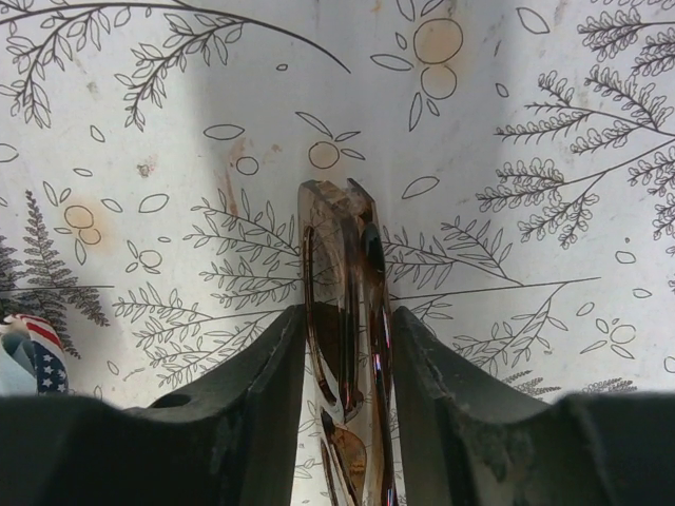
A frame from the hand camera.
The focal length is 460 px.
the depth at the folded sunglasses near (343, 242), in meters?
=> 0.130 m
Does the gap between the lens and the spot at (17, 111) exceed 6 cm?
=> yes
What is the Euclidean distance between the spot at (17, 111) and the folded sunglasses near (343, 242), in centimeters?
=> 9.8 cm
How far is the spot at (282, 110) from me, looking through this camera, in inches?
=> 5.0 in
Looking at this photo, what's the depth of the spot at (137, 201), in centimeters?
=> 13.9 cm
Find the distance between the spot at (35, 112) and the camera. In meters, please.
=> 0.130 m
